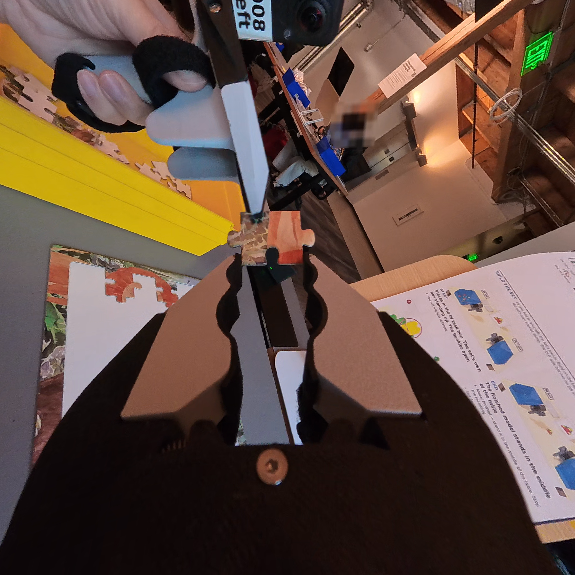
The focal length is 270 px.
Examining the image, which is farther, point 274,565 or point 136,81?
point 136,81

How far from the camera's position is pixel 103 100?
154 millimetres

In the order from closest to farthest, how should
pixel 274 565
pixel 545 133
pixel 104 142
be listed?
pixel 274 565
pixel 104 142
pixel 545 133

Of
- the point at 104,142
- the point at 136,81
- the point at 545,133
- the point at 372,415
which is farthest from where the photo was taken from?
the point at 545,133

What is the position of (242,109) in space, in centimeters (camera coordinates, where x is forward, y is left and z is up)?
(13.2, 2.3, 9.0)

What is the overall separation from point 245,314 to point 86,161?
11.95 inches

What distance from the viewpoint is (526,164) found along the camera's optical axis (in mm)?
5103

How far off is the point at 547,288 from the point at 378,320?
17.27 inches

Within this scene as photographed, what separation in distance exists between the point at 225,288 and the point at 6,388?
216mm

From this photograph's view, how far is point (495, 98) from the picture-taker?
13.018 ft

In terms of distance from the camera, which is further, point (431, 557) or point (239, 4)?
point (239, 4)

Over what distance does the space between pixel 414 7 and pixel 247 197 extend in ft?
24.13

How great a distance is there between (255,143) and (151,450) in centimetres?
13.7

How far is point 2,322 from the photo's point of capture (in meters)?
0.20

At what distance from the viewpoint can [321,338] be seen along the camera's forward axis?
84mm

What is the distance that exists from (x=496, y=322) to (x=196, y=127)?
0.43 m

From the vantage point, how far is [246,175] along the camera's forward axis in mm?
138

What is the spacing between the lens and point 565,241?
3.52m

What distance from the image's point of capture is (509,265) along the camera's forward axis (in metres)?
0.40

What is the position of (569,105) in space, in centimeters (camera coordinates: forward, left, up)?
(374.2, -380.3, 247.4)

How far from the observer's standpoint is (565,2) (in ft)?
8.61

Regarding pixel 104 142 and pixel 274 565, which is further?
pixel 104 142

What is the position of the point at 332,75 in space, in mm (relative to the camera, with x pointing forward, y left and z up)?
(2145, -358, 1722)
